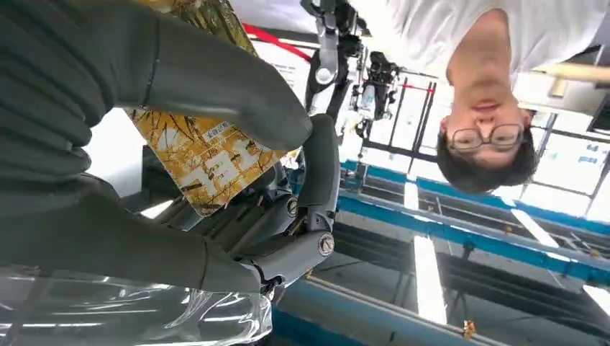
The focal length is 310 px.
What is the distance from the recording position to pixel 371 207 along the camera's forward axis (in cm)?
429.6

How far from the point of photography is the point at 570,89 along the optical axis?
234.9cm

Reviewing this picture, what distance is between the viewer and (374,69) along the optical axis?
4.142 meters

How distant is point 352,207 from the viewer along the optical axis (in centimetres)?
432.8

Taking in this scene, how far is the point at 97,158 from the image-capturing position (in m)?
3.028

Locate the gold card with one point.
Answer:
(204,154)

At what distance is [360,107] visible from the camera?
13.835 feet

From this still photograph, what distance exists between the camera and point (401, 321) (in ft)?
7.390
